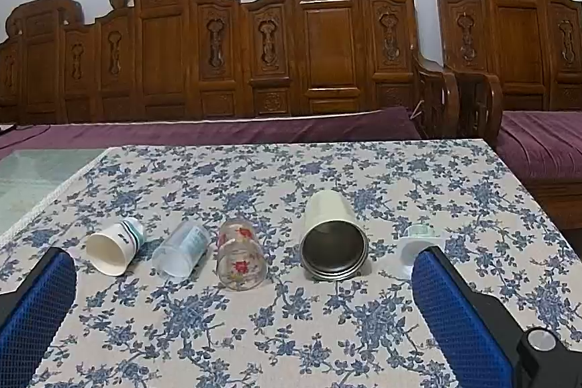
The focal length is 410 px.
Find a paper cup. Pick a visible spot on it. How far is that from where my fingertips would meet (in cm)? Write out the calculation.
Where the fingertips would meet: at (248, 250), depth ≈ 12.9 cm
Paper cup: at (111, 249), depth ≈ 55.6 cm
Forward = object depth - fingertip depth = 55.6 - 12.9 = 42.7 cm
Right of the fingertips ≈ -19.2 cm
Down from the fingertips ≈ 12.5 cm
Distance = √(forward² + right² + down²) = √(42.7² + (-19.2)² + 12.5²) = 48.5 cm
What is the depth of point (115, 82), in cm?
181.8
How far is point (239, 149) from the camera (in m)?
1.007
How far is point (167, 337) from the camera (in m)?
0.443
